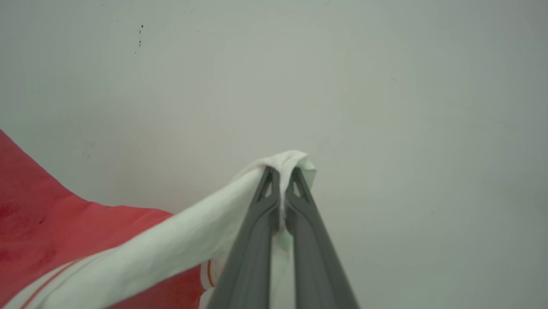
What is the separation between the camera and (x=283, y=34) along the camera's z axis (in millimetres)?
358

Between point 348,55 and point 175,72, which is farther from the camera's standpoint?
point 175,72

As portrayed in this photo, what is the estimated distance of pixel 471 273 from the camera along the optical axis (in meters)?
0.38

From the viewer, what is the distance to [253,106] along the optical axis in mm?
387

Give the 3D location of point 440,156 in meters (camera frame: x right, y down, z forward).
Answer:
(0.266, 0.004, 0.344)

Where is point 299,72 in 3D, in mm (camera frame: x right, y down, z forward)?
(42, -134, 365)

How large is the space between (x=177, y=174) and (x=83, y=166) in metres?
0.22

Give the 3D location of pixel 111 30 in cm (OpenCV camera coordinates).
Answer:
(-29.6, -22.6, 40.2)

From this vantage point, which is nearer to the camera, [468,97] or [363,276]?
[468,97]

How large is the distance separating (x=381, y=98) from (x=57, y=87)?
0.62m

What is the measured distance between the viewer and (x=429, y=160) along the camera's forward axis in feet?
1.15

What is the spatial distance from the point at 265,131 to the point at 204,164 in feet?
0.44

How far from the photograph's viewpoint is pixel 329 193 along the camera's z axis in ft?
1.29

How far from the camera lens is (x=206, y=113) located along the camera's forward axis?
0.40m

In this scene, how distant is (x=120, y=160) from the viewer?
1.493 feet

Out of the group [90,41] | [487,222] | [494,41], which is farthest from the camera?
[90,41]

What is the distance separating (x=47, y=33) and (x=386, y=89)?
0.64 m

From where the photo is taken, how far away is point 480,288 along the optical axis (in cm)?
37.6

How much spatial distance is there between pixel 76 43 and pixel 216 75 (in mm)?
290

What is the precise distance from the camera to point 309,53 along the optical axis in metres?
0.36

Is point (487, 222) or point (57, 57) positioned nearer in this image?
point (487, 222)

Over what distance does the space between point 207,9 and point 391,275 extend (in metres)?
0.57

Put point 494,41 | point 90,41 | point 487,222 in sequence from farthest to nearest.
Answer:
point 90,41 → point 487,222 → point 494,41
